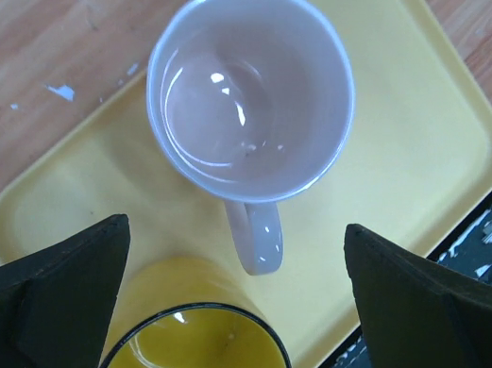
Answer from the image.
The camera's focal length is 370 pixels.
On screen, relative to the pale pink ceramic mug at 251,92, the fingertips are lower.
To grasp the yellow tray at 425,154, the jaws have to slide right.
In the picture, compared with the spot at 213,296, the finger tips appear higher.
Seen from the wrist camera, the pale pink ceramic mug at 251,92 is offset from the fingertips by 0.7 centimeters right.
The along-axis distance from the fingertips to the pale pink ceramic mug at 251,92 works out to 11.0 centimeters.
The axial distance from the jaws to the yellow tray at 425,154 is 10.8 centimeters.
